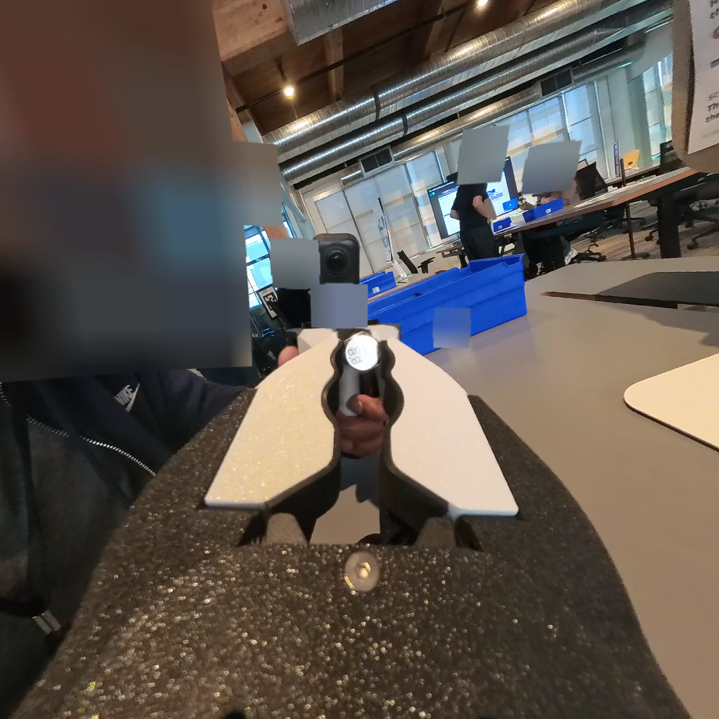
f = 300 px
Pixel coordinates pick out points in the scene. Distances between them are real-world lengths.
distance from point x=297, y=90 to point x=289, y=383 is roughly 530.7 cm
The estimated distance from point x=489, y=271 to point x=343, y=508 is 42.9 cm.
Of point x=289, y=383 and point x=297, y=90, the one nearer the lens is point x=289, y=383.
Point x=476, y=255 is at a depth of 360.6 cm.
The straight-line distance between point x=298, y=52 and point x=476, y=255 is 300.6 cm.
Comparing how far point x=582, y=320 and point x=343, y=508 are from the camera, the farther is point x=582, y=320.
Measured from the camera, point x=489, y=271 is 49.9 cm away.
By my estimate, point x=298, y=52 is 334.1 cm from the camera.
